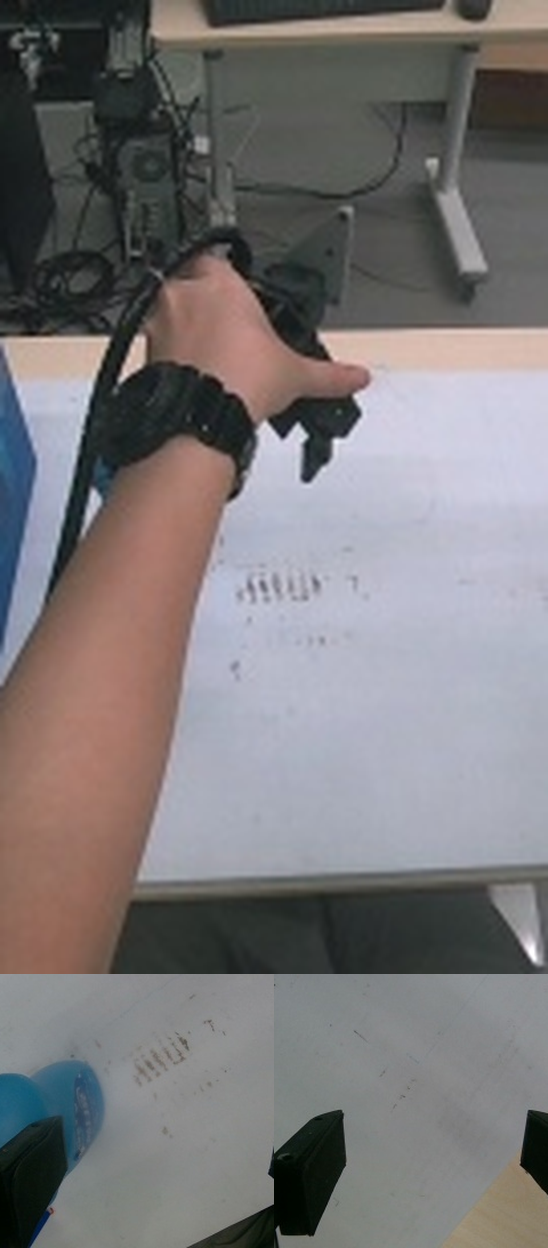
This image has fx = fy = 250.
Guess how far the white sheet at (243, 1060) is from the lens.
Judging by eye, the white sheet at (243, 1060) is 27.4 cm from the camera.
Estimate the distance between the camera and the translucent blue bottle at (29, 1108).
The depth of the translucent blue bottle at (29, 1108) is 12.9 cm.
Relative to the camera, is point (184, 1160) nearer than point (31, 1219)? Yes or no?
No.
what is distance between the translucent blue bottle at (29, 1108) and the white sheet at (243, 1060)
The distance from the translucent blue bottle at (29, 1108) to the white sheet at (243, 1060) is 23.4 cm.
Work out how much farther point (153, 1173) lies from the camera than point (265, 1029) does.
Behind point (265, 1029), at a greater camera distance, sits point (153, 1173), by 4.7 cm.
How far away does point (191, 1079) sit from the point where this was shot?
The distance from the camera to point (191, 1079) is 28.2 cm.
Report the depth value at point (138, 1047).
In camera coordinates, point (138, 1047) has a depth of 27.5 cm.
